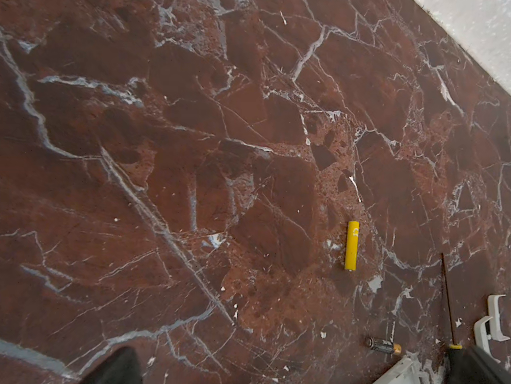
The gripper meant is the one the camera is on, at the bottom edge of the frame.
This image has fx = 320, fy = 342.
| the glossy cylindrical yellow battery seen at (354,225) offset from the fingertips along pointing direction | 19.7 centimeters |
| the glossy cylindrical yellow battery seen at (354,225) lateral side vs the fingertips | right |
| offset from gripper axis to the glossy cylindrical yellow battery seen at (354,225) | right by 5.6 centimeters, down by 8.6 centimeters |
